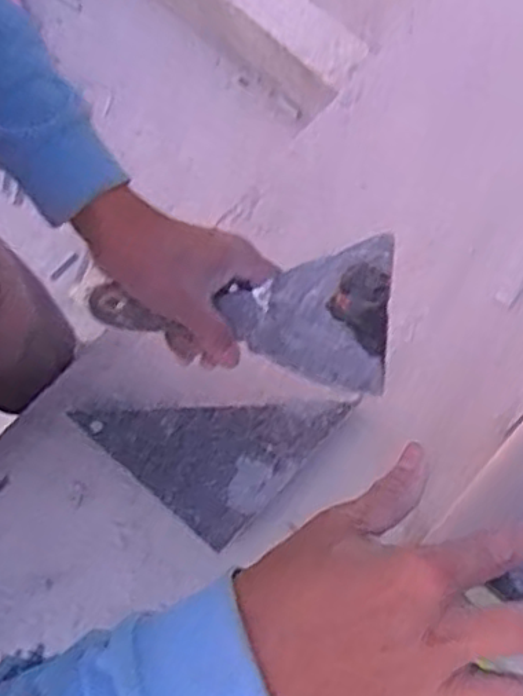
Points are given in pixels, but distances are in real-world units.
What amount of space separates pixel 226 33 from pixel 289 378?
0.990 metres

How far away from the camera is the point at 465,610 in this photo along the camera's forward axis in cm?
29.3

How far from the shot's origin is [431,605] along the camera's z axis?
28.7 cm

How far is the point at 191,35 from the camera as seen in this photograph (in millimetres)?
1654

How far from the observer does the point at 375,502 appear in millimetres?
339

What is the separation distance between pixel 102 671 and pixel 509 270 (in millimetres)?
661

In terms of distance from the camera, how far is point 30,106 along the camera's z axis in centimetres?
47.3

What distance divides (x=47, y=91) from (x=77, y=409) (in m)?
0.405

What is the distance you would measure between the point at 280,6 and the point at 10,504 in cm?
101.6

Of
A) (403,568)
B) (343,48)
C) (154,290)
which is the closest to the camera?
(403,568)

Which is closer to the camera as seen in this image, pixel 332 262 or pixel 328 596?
pixel 328 596

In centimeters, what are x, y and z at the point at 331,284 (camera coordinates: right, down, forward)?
(4.8, -4.2, 52.2)

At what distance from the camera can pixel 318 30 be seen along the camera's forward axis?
1.399 m

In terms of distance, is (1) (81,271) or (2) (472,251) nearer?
(2) (472,251)

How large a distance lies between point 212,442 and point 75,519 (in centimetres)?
15.8

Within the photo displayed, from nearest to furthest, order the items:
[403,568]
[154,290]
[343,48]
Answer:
[403,568], [154,290], [343,48]

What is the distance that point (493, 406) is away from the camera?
0.780 metres

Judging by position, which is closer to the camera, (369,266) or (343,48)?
(369,266)

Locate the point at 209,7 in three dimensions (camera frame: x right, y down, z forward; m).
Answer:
(-0.091, -0.641, 1.527)

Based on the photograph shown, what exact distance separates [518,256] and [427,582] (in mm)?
619

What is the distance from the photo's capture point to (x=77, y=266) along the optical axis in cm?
157.7

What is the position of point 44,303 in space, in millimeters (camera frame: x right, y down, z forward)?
(-237, -48, 900)

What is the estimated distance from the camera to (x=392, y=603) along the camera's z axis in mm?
288
